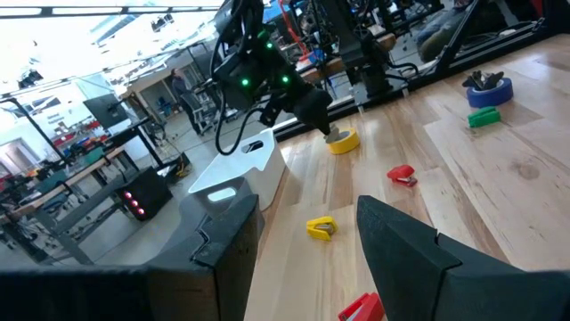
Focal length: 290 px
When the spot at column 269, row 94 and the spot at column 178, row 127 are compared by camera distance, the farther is the spot at column 178, row 127.
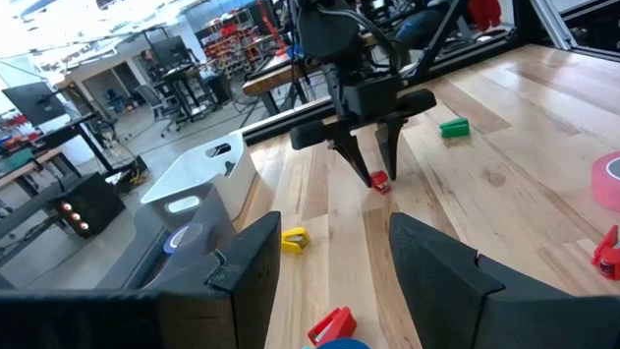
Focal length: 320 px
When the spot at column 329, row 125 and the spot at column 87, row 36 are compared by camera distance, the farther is the spot at column 87, row 36.
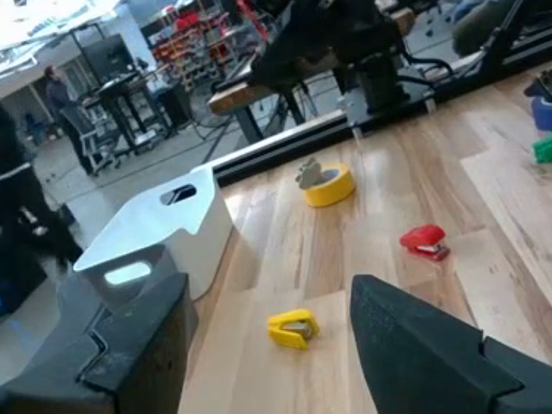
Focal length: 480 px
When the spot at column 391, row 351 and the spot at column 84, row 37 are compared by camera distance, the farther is the spot at column 84, row 37.
